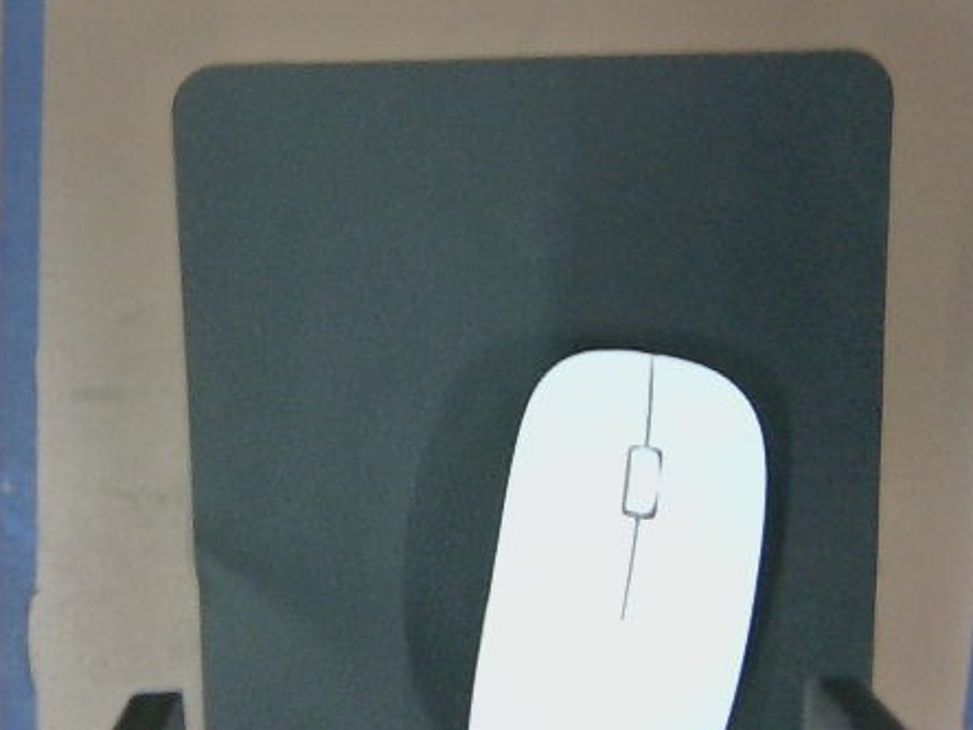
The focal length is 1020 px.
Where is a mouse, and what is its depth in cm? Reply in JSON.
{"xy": [625, 564], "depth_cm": 25.0}
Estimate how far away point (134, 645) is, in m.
0.277
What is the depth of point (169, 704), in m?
0.140
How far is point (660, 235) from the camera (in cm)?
25.6
